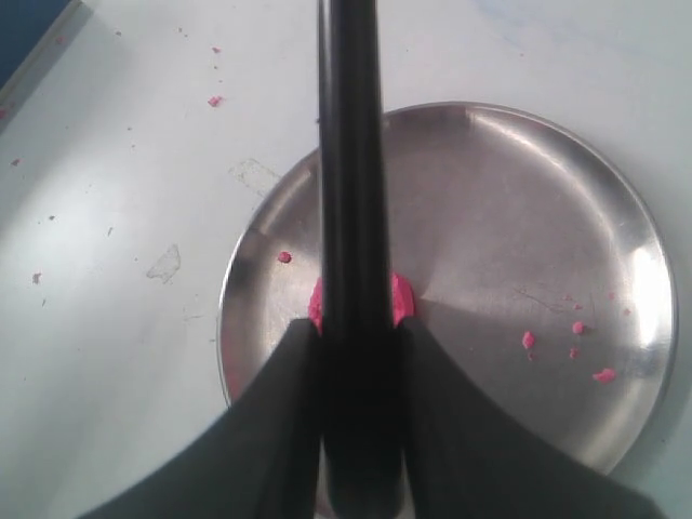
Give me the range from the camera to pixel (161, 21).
0.539 metres
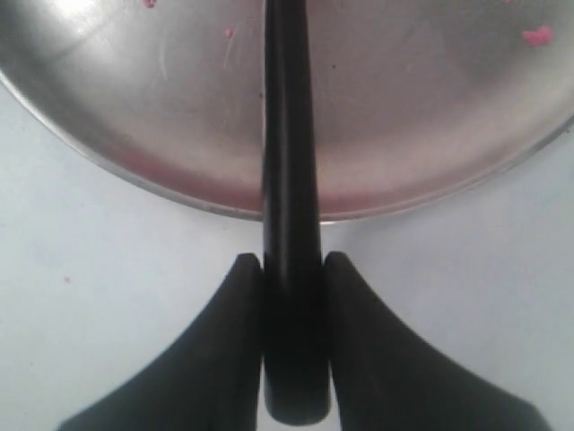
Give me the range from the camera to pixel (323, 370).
0.070 metres
